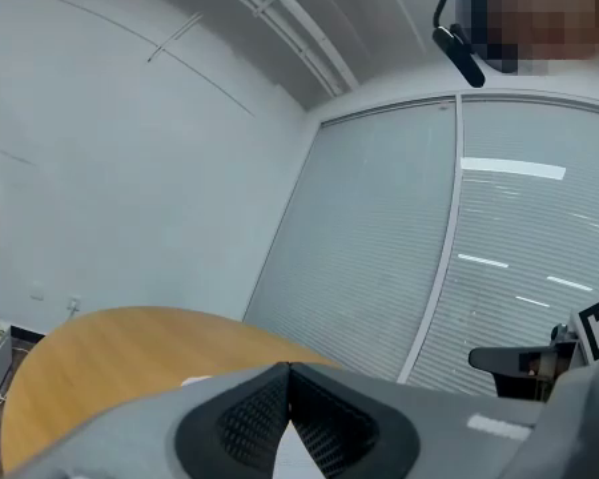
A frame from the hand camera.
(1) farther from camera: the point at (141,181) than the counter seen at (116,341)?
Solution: yes
